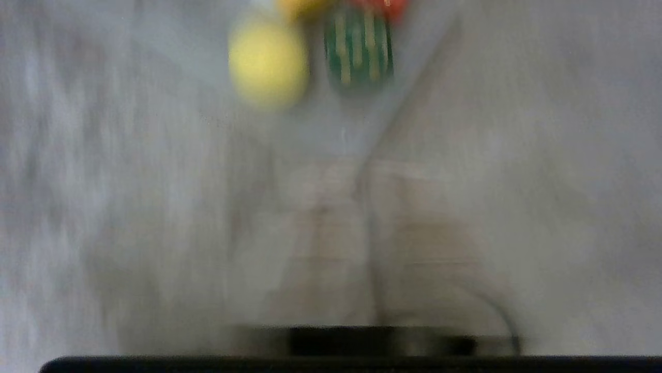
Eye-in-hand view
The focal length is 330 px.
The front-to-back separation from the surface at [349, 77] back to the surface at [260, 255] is 0.131 m.
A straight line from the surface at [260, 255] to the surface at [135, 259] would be 0.170 m long.
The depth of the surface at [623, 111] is 0.269 m.
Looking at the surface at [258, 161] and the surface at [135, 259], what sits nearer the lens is the surface at [258, 161].
